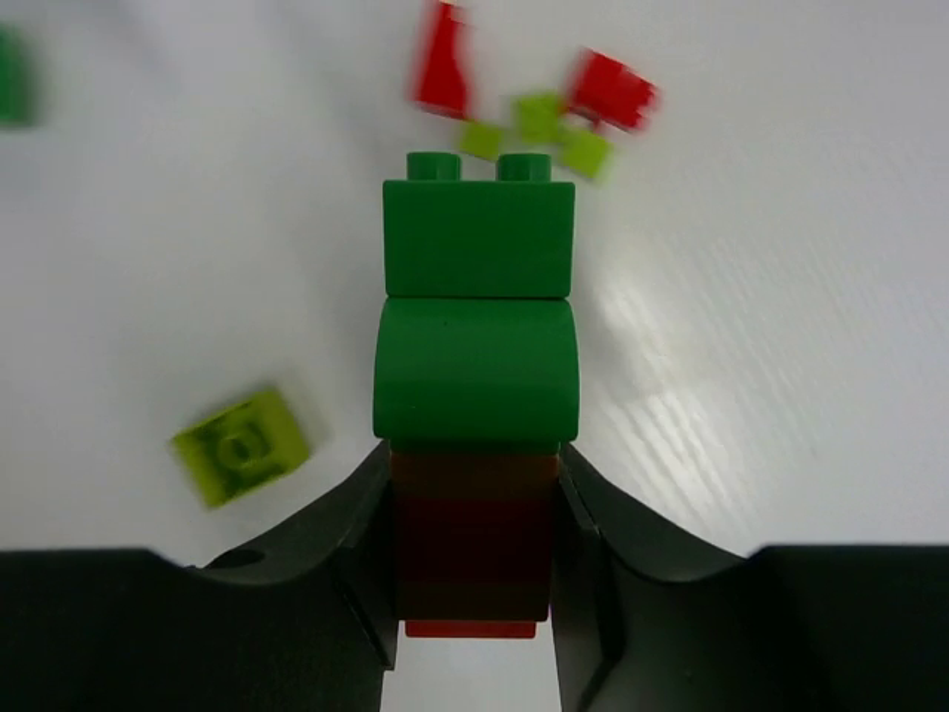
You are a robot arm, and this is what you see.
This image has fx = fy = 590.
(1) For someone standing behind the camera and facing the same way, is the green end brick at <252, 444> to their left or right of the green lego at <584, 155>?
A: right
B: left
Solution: B
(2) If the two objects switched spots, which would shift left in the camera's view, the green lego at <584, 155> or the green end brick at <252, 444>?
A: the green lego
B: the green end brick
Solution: A
